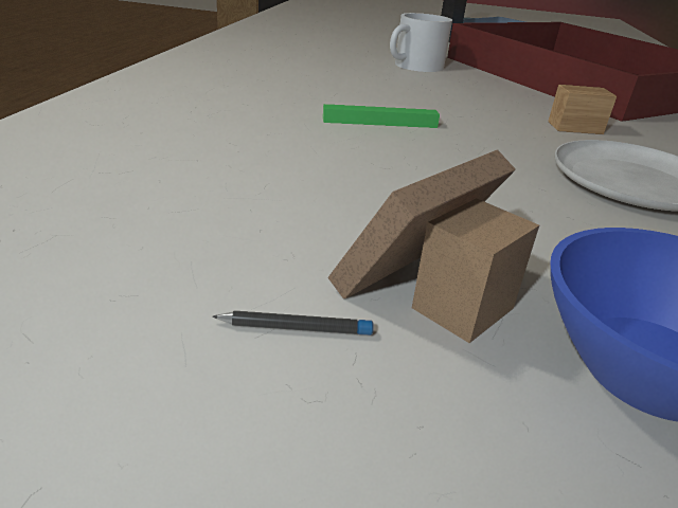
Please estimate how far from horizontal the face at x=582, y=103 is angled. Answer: 90°
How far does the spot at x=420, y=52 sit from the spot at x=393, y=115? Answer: 28.4cm
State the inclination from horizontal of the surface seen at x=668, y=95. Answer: 90°
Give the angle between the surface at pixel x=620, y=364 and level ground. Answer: 63°
